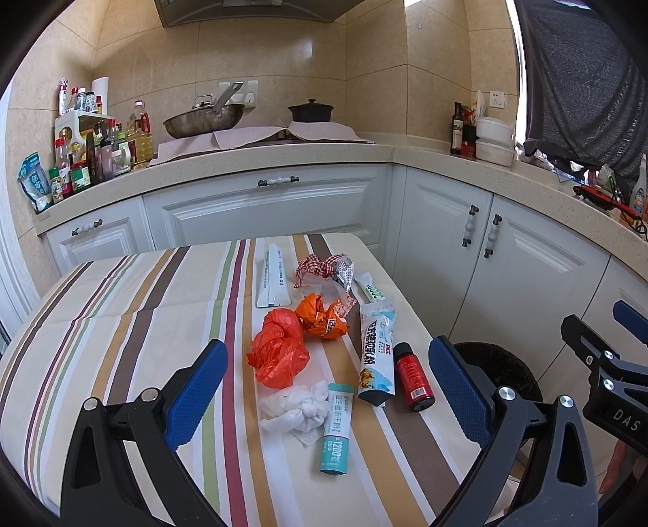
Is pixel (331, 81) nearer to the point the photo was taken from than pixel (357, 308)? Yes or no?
No.

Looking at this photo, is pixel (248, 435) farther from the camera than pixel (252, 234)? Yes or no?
No.

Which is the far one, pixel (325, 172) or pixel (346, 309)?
Pixel (325, 172).

